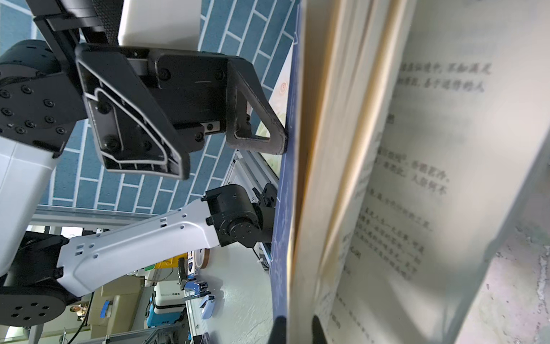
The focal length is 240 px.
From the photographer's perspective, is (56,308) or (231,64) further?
(56,308)

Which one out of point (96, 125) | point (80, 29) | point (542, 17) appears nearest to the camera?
point (542, 17)

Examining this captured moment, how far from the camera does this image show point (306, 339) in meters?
0.073

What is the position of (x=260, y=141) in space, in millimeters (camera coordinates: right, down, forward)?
(-8, -18, 168)

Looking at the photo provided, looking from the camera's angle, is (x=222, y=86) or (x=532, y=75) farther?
(x=222, y=86)

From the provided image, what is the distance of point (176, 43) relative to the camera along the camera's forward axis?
164 millimetres

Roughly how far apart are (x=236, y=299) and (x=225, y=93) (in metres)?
0.514

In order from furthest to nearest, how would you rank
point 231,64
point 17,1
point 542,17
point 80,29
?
1. point 17,1
2. point 80,29
3. point 231,64
4. point 542,17

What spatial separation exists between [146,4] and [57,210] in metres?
0.634

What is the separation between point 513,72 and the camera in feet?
0.207

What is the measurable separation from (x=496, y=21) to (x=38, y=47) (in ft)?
0.925

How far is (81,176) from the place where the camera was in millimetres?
584

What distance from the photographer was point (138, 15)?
0.488 ft

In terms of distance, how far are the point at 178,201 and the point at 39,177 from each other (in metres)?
0.493

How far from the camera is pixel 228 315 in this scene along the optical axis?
587 mm

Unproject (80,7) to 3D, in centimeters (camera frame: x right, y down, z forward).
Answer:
(-12.8, -10.1, 18.1)

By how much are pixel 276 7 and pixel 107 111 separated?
1.837ft

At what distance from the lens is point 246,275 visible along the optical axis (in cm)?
55.0

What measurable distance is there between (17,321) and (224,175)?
1.598 ft

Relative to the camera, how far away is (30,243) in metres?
0.321

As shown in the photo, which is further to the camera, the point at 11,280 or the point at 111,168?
the point at 11,280

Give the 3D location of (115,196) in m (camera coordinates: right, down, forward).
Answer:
(-0.388, 0.058, 0.634)

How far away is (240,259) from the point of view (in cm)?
58.6
